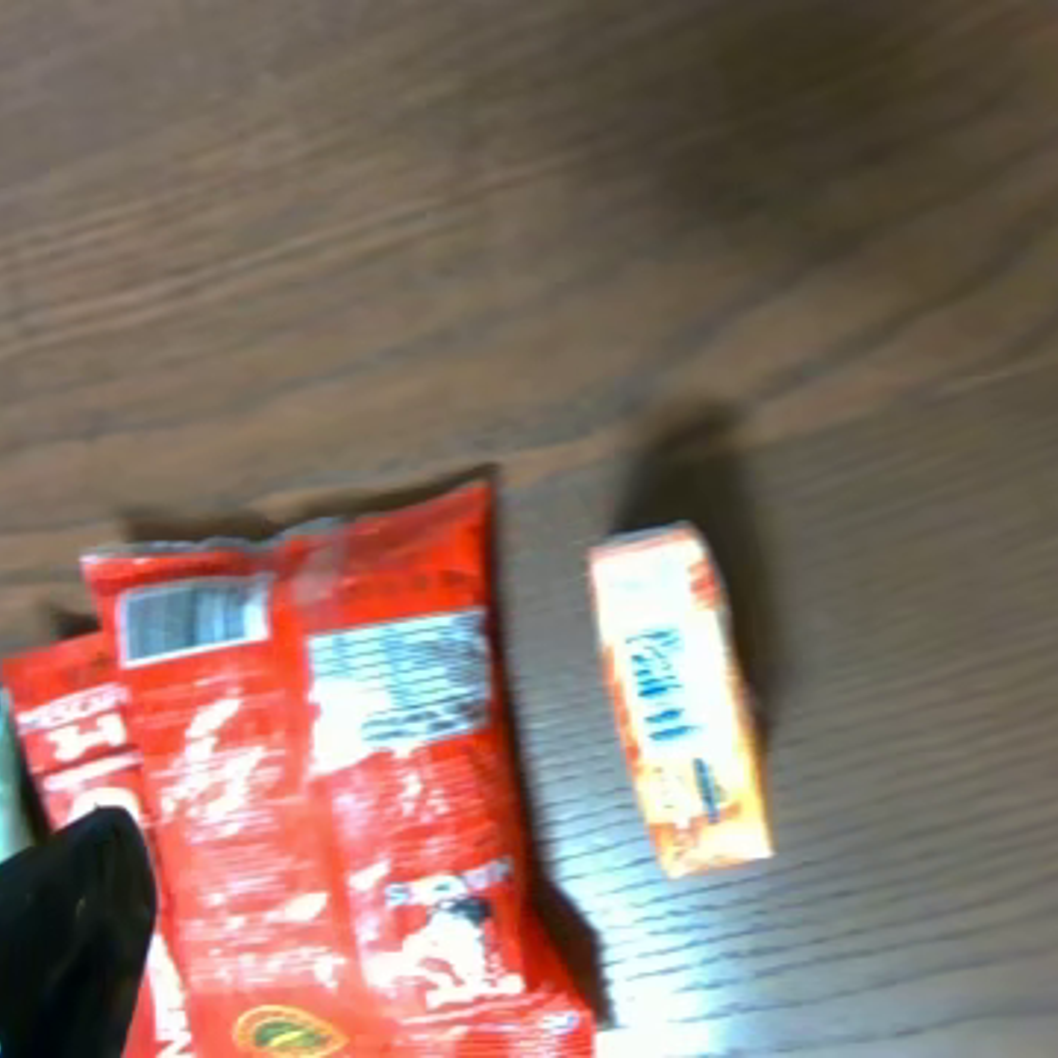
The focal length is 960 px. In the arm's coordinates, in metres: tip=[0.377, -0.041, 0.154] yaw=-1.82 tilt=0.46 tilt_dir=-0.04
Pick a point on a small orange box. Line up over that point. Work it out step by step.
Small orange box: pixel (668, 659)
Spot straight below the gripper: (660, 696)
Offset right in the picture ~ 0.001 m
Offset up in the picture ~ 0.008 m
Picture right, in the arm's axes = (cos(yaw), sin(yaw)) = (cos(-1.82), sin(-1.82)) = (-0.247, -0.969)
Picture up, in the arm's axes = (-sin(yaw), cos(yaw)) = (0.969, -0.247)
Move = offset right * picture right + offset up * picture up = 0.001 * (-0.247, -0.969) + 0.008 * (0.969, -0.247) = (0.008, -0.003) m
New position = tip + move = (0.377, -0.041) + (0.008, -0.003) = (0.385, -0.044) m
Distance to move = sqrt(0.008**2 + (-0.003)**2) = 0.009 m
Lined up to begin with (within 0.02 m)? 0.009 < 0.02, so yes
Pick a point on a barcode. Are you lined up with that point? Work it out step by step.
Barcode: pixel (192, 615)
Spot straight below the gripper: (660, 696)
Offset right in the picture ~ -0.121 m
Offset up in the picture ~ 0.014 m
Picture right, in the arm's axes = (cos(yaw), sin(yaw)) = (cos(-1.82), sin(-1.82)) = (-0.247, -0.969)
Picture up, in the arm's axes = (-sin(yaw), cos(yaw)) = (0.969, -0.247)
Move = offset right * picture right + offset up * picture up = -0.121 * (-0.247, -0.969) + 0.014 * (0.969, -0.247) = (0.043, 0.114) m
New position = tip + move = (0.377, -0.041) + (0.043, 0.114) = (0.420, 0.073) m
Distance to move = sqrt(0.043**2 + 0.114**2) = 0.122 m
Lined up (within 0.02 m)? 0.122 >= 0.02, so no
